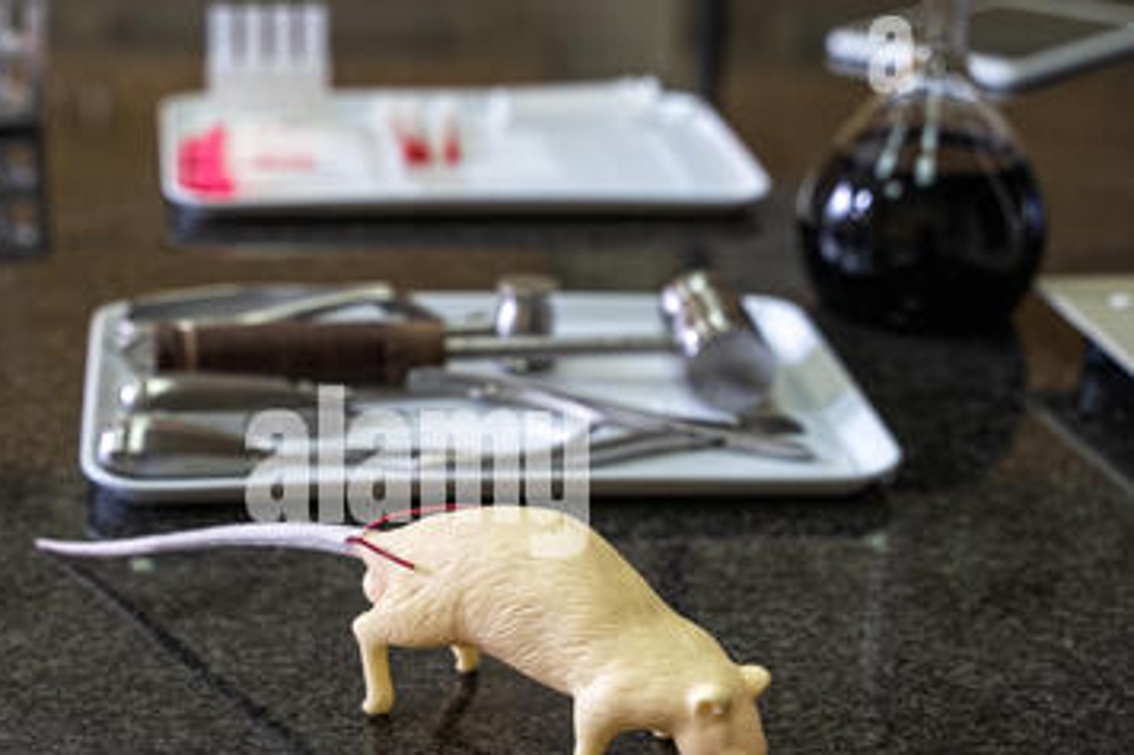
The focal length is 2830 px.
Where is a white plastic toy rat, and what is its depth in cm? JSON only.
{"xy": [536, 629], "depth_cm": 80.6}
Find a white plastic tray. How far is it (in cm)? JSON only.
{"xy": [603, 377], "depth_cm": 109.0}
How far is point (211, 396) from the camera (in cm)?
100.6
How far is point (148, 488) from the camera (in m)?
0.961
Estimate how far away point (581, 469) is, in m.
0.981
